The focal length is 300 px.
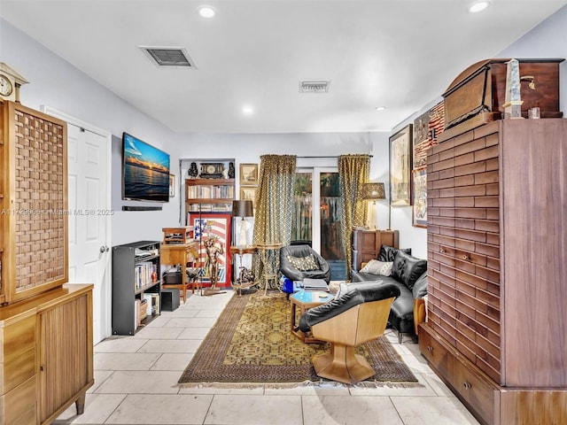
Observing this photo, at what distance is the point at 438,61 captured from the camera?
282 cm

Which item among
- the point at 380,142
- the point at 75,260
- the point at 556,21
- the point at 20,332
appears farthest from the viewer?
the point at 380,142

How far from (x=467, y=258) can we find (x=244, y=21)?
2.33 m

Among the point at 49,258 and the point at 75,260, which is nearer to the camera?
the point at 49,258

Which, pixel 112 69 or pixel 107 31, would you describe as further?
pixel 112 69

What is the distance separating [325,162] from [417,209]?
1.99 metres

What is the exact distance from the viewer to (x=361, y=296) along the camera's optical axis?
7.87 feet

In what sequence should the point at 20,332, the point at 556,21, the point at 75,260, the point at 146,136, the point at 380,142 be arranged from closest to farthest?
1. the point at 20,332
2. the point at 556,21
3. the point at 75,260
4. the point at 146,136
5. the point at 380,142

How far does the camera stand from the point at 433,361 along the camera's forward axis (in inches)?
103

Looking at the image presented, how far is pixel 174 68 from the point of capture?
9.67 feet

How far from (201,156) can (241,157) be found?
29.9 inches

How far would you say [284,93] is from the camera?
142 inches

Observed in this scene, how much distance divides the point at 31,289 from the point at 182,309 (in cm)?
259

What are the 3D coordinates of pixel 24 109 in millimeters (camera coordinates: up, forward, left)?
(656, 1933, 1647)

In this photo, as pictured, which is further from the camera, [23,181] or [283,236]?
[283,236]

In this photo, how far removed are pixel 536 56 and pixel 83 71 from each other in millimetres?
3977

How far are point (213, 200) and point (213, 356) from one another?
3.23 meters

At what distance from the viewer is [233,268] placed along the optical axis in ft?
18.7

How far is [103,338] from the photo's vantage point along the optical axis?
338cm

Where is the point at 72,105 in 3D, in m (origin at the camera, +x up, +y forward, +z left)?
(1.03, 2.92, 2.03)

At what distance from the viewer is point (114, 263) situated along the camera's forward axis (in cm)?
352

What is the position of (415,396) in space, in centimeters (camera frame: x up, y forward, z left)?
(-142, 236, -103)

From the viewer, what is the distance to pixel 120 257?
3520 millimetres
